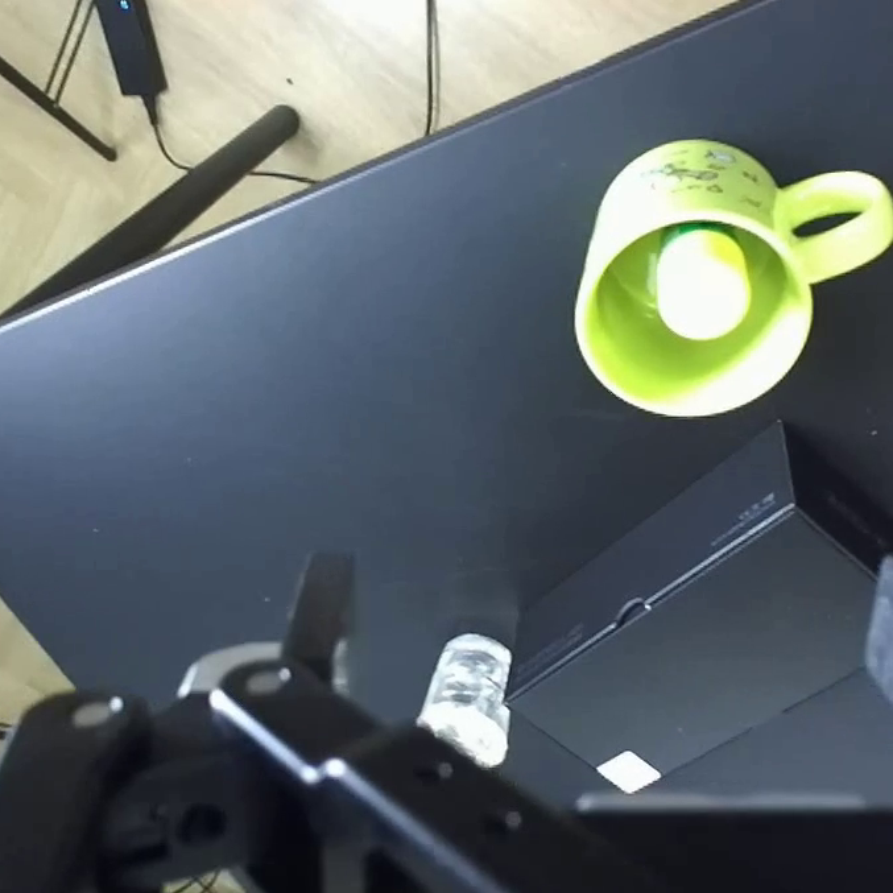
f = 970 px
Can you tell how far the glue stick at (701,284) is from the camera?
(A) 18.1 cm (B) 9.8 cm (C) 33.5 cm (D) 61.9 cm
C
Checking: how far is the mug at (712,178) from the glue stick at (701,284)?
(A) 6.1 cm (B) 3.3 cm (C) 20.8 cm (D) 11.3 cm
A
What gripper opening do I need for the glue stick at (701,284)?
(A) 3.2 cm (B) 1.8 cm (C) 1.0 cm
A
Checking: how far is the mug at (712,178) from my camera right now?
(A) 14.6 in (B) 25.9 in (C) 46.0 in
A
